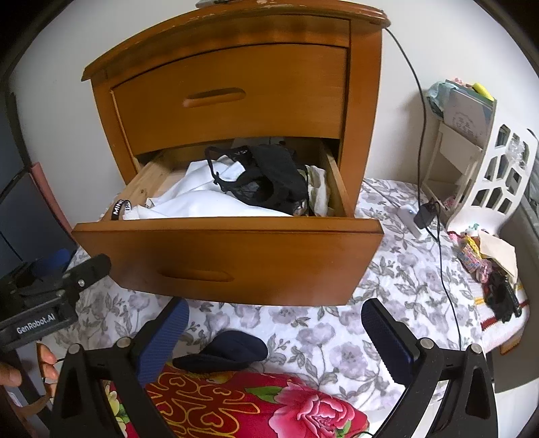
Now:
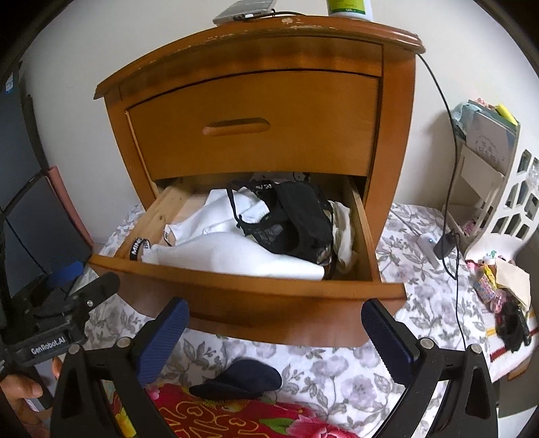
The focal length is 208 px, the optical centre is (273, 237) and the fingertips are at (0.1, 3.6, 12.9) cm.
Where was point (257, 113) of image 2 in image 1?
[234, 83]
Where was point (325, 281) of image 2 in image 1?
[299, 217]
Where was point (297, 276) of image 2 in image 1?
[271, 215]
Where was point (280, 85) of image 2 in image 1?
[254, 58]
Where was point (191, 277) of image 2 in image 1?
[169, 224]
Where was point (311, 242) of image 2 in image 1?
[285, 193]
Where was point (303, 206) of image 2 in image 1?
[277, 164]
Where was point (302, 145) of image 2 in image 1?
[276, 111]
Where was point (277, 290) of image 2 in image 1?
[253, 226]
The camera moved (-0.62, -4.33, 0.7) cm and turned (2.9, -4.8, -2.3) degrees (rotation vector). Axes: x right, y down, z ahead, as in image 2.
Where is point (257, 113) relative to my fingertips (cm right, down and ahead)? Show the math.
In image 1: (234, 83)
Lens distortion: too large to triangulate
Estimated depth ≈ 23.8 cm
Right of the camera ≈ -2.0 cm
Down from the camera ≈ -16.4 cm
Offset = (right, down, depth) - fingertips = (-2.0, -16.4, 23.8) - (0.1, 3.6, 12.9) = (-2.1, -20.0, 10.9) cm
If I closed now, would that point be between the fingertips? no
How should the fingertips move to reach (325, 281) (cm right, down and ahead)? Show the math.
In image 1: (299, 217)
Lens distortion: small
Corrected for the turn = (299, 217) rotated by (-2.9, 4.8, 2.3) degrees = (317, 229)
Disparity in y = 229 - 281 = -52 px
Pixels from centre = 229 - 237 = -8 px
Depth = (focal length · move down - pixels from centre · move ahead) / disparity = (208 · (-4.33) - (-8) · 0.7) / (-52) = (-900.64 - (-5.6)) / (-52) = -895.04 / (-52) = 17.2 cm
Right of the camera ≈ 4.5 cm
Down from the camera ≈ 3.8 cm
Offset = (right, down, depth) - fingertips = (4.5, 3.8, 17.2) - (0.1, 3.6, 12.9) = (4.4, 0.2, 4.3) cm
If I closed now, would that point be between the fingertips? no
